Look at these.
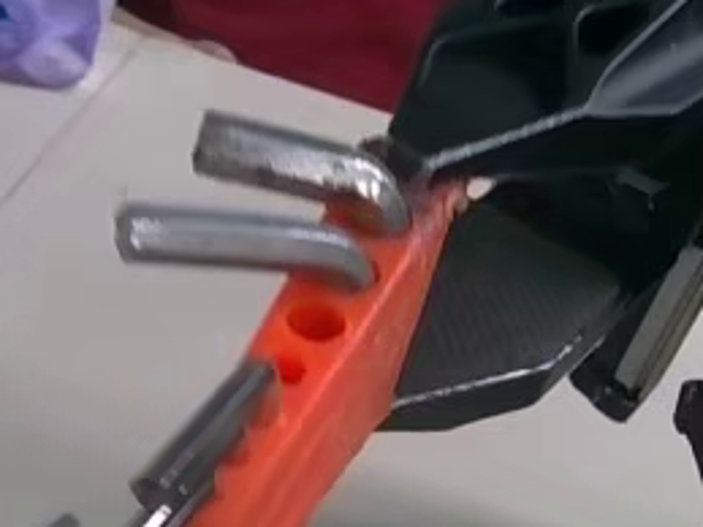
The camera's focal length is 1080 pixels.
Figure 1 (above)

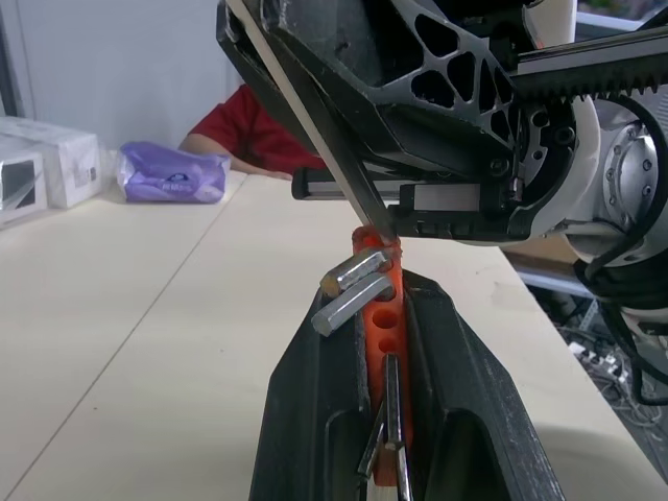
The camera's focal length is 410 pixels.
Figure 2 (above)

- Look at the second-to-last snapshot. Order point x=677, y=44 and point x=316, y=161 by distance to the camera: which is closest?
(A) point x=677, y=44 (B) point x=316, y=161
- B
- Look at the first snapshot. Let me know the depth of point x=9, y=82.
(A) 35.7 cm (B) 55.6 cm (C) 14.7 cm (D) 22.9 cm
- B
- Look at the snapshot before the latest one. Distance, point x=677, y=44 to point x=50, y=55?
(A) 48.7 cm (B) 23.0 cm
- A
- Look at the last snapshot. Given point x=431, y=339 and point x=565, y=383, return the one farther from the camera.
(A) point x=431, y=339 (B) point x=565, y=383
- B
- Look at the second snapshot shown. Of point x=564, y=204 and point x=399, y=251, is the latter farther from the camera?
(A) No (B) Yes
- A
